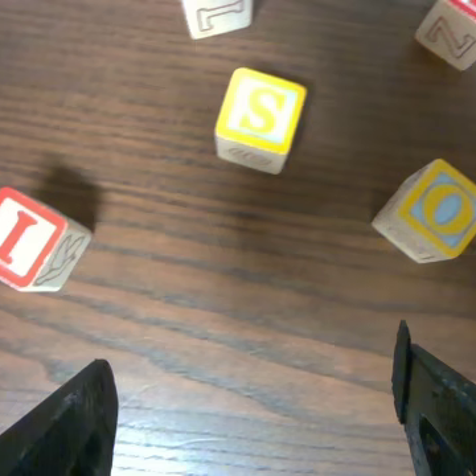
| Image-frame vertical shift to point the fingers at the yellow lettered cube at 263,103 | up |
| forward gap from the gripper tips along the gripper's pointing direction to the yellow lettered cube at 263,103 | 4 inches |
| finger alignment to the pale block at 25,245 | left by 3 inches, up by 0 inches |
